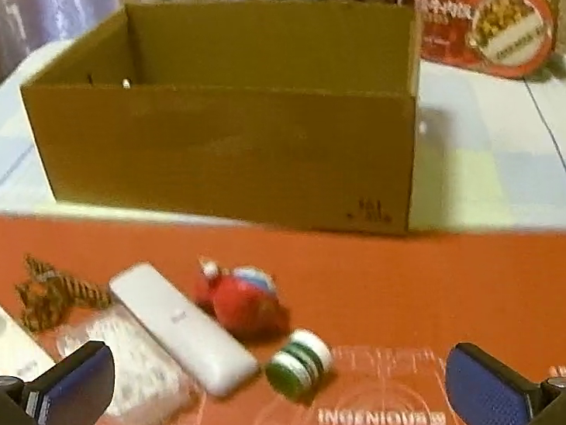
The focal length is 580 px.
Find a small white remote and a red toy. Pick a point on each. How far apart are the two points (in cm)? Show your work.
Small white remote: pixel (206, 351), depth ≈ 36.7 cm
Red toy: pixel (241, 295), depth ≈ 37.4 cm
Difference across the image ≈ 4.3 cm
Depth difference = 37.4 − 36.7 = 0.7 cm
Total distance = √(difference across the image² + depth difference²) = √(4.3² + 0.7²) = 4.4 cm
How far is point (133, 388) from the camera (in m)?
0.337
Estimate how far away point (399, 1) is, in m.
0.729
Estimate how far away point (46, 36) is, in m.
1.743
